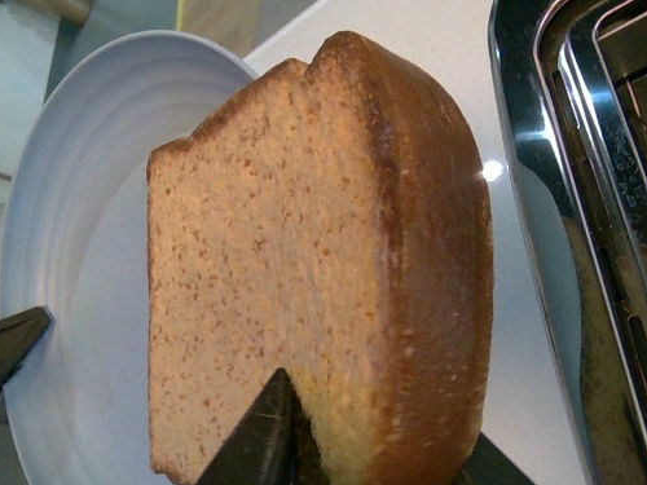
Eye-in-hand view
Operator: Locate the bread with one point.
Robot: (321,245)
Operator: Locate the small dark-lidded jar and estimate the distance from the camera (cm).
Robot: no small dark-lidded jar in view
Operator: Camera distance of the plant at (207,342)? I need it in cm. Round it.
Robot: not in the image
